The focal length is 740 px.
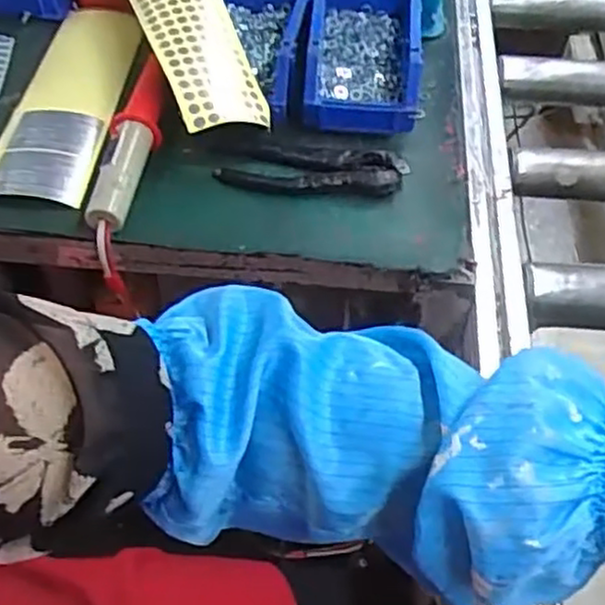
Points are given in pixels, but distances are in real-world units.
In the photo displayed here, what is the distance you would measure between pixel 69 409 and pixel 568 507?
18.3 centimetres

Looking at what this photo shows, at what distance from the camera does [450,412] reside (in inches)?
10.90

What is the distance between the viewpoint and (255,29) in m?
0.733

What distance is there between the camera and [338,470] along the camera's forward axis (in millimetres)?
295

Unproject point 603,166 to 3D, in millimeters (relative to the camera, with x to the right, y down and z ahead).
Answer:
(294, -133, 709)

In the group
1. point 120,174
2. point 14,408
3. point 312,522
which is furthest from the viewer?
point 120,174

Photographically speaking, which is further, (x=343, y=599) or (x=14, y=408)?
(x=343, y=599)

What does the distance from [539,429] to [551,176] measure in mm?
518

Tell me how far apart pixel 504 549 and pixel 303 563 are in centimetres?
73.2

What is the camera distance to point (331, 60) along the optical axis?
0.706m

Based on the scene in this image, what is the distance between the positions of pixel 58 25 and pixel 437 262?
488mm

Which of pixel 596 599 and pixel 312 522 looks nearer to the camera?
pixel 312 522

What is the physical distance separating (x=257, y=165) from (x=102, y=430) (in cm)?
40.5

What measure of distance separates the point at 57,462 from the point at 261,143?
0.434 metres

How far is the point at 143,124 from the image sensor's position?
62.9cm

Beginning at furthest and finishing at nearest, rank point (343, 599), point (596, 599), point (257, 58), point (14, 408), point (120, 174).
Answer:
1. point (343, 599)
2. point (257, 58)
3. point (120, 174)
4. point (596, 599)
5. point (14, 408)

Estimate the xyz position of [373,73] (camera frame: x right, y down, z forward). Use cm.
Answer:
(6.9, -22.2, 70.7)

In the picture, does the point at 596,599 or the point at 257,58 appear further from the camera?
the point at 257,58

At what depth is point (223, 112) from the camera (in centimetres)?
59.7

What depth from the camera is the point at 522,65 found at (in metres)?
0.806

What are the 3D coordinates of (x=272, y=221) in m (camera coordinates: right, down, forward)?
(-0.025, -0.067, 0.607)

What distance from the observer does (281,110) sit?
65.7 cm

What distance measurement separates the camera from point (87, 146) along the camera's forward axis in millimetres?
653
